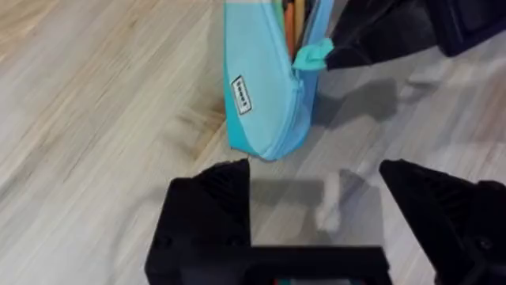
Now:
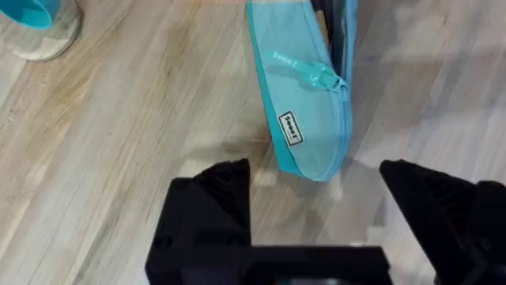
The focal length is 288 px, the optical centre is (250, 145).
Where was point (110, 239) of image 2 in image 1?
[15, 194]
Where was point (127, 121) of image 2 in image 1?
[73, 65]
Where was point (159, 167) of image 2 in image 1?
[96, 122]
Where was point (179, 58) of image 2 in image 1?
[148, 12]
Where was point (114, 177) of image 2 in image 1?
[40, 124]
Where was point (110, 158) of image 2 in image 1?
[41, 102]
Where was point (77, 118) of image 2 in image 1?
[15, 51]
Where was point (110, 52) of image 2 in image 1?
out of view
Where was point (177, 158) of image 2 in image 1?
[119, 116]
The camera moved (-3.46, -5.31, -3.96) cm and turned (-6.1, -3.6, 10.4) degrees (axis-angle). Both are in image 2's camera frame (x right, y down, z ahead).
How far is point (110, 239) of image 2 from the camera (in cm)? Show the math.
Match in image 1: (15, 194)
Lens distortion: small
Without the rotation = (15, 194) rotated by (6.1, 3.6, -10.4) degrees = (57, 199)
Disparity in x = 57 - 110 = -53 px
Pixels from centre = 57 - 250 = -193 px
Depth = (focal length · move right - pixels from centre · move ahead) / disparity = (288 · (-3.46) - (-193) · (-3.96)) / (-53) = (-996.48 - 764.28) / (-53) = -1760.76 / (-53) = 33.2 cm
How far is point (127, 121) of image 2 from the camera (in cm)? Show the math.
Match in image 1: (73, 65)
Lens distortion: small
Without the rotation = (73, 65) rotated by (6.1, 3.6, -10.4) degrees = (78, 67)
Disparity in y = 67 - 121 = -54 px
Pixels from centre = 67 - 145 = -78 px
Depth = (focal length · move down - pixels from centre · move ahead) / disparity = (288 · (-5.31) - (-78) · (-3.96)) / (-54) = (-1529.28 - 308.88) / (-54) = -1838.16 / (-54) = 34.0 cm
